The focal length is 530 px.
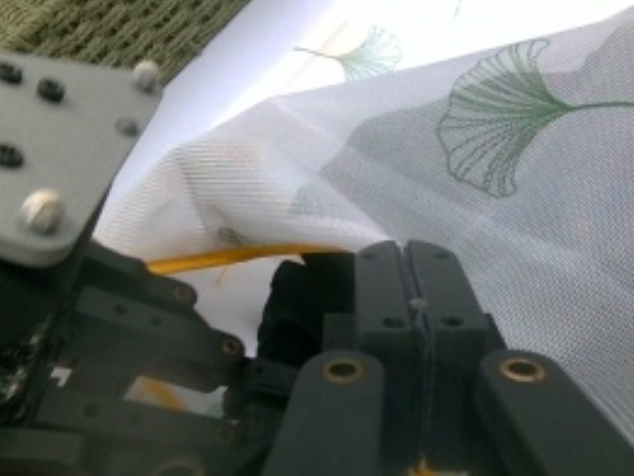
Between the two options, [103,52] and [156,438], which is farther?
[103,52]

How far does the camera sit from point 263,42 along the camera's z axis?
0.327 meters

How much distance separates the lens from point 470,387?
0.080 meters

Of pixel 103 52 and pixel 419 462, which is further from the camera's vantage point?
pixel 103 52

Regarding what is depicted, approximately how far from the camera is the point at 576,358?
0.171 meters

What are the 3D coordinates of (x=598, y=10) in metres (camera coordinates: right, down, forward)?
(0.143, -0.115, 0.260)

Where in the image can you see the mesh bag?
(572,207)

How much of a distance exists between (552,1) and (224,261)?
0.222 metres

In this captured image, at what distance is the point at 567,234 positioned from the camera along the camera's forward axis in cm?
19.4

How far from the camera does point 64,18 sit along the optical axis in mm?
279

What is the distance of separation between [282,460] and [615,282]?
165 millimetres

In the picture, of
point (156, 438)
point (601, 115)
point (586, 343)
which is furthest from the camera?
point (601, 115)

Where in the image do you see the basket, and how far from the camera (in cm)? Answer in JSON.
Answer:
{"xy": [61, 1], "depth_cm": 27.6}

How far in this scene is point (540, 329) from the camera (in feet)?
0.588

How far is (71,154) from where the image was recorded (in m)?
0.095

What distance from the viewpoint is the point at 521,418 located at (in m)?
0.059

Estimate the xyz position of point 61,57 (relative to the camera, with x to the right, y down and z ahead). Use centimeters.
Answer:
(-13.1, -9.3, 28.5)

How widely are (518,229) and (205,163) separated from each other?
12.0 centimetres

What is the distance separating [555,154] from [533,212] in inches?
1.05
